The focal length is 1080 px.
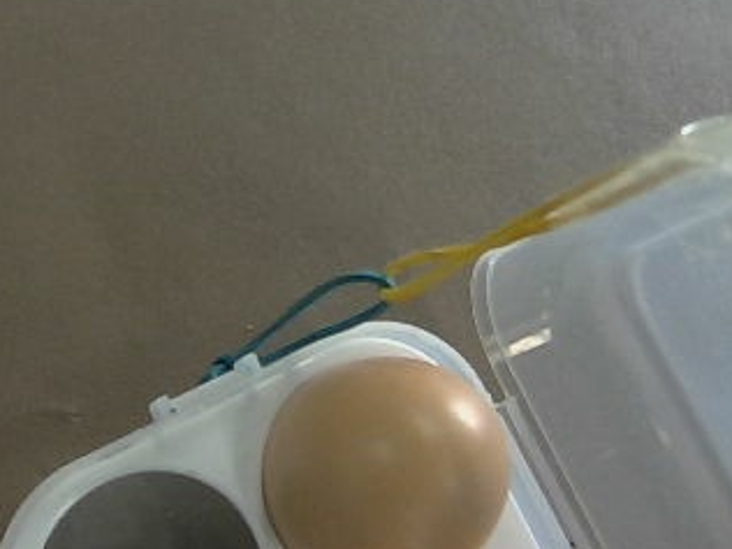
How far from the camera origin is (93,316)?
231mm

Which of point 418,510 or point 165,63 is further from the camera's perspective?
point 165,63

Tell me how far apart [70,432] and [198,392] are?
0.118ft

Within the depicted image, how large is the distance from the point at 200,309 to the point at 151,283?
1.2 cm

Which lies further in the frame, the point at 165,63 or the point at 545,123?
the point at 545,123

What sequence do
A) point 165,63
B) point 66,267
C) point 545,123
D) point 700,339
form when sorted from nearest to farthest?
1. point 700,339
2. point 66,267
3. point 165,63
4. point 545,123

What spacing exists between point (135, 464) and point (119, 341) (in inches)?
1.60

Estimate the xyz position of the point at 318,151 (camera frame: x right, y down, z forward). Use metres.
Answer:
(-0.012, -0.030, 0.261)

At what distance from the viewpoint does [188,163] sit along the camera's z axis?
0.812 feet

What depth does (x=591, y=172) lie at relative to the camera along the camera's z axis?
289 millimetres

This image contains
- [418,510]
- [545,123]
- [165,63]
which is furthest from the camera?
[545,123]

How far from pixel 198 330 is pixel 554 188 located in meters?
0.103

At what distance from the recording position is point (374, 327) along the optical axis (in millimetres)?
217

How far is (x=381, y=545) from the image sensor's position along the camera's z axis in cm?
19.0

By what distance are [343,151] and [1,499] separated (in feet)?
0.370

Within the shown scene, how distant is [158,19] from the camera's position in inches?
9.99

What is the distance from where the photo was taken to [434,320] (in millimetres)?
261

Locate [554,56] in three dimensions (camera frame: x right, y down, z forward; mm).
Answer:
(51, -59, 294)

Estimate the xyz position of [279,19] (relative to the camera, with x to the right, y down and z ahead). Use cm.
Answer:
(-2.2, -6.4, 26.6)

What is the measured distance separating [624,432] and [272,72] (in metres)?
0.117

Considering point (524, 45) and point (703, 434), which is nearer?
point (703, 434)

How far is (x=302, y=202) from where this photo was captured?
0.840 feet

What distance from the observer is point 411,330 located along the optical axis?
217mm
